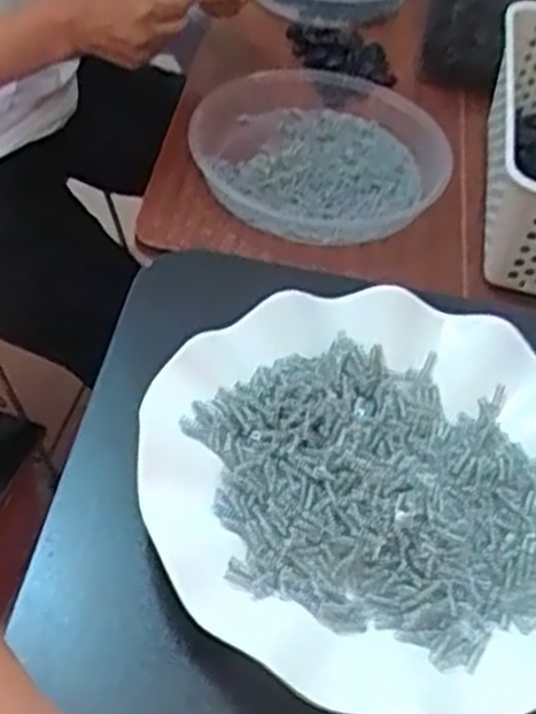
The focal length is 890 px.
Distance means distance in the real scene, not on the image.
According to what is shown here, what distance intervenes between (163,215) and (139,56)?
0.180 meters

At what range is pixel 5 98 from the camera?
912mm

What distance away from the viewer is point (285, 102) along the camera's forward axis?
0.962 metres

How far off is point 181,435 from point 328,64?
0.751 meters

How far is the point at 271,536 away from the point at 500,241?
0.525 meters

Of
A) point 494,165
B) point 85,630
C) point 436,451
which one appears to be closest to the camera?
point 85,630

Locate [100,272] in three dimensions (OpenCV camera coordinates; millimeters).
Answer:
(-179, -89, 948)

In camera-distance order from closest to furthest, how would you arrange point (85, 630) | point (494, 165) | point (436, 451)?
point (85, 630) < point (436, 451) < point (494, 165)

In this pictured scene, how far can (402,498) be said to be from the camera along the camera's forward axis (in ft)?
1.055

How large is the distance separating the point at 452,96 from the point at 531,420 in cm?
70.0

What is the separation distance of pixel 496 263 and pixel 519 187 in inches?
4.14

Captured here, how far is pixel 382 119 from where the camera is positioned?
0.911 m

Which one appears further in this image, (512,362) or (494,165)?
(494,165)

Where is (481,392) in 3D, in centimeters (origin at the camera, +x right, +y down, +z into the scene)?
(8.8, 1.5, 37.0)

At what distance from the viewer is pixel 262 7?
3.447ft

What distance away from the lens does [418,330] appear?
0.387 metres

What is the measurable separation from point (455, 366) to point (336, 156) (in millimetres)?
530

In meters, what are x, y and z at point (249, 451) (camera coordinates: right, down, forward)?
(-0.007, 0.036, 0.334)

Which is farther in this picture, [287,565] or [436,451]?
[436,451]

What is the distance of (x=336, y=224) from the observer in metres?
0.780

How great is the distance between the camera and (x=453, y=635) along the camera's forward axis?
29.5 centimetres

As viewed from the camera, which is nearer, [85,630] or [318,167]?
[85,630]

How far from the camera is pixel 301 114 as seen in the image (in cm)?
92.5
